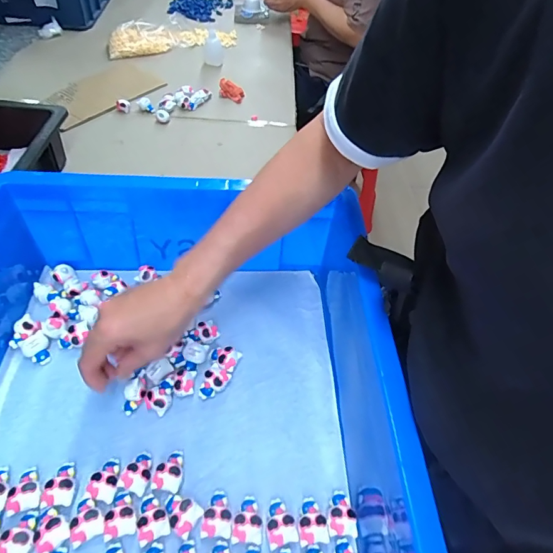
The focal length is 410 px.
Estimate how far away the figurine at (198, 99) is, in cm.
84.8
